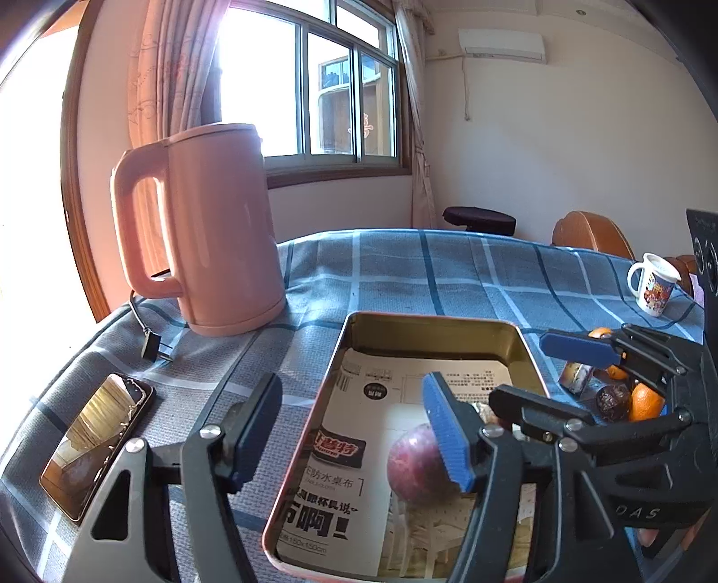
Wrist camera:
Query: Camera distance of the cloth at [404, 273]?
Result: Maybe 37.0 cm.
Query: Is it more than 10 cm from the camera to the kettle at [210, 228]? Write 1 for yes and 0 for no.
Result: 1
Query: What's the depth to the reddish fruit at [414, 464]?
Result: Around 11.1 cm.
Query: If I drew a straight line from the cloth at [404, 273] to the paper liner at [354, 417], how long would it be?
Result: About 23.3 cm.
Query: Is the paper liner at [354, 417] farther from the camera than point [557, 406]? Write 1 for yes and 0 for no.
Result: 1
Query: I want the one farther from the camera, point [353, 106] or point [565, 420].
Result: Point [353, 106].
